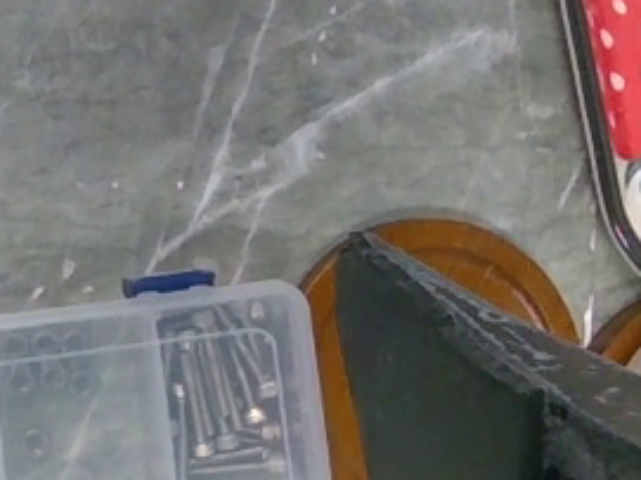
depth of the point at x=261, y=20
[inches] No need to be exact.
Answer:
Close to 14in.
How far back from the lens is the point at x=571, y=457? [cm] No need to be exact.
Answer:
The depth is 9cm.
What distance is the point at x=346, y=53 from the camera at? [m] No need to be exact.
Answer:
Maybe 0.38m.
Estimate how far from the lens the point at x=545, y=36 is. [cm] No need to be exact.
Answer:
Estimated at 40cm.
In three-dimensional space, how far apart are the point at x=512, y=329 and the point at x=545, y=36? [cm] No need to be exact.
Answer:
The distance is about 31cm.
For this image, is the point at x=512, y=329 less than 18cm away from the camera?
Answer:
Yes.
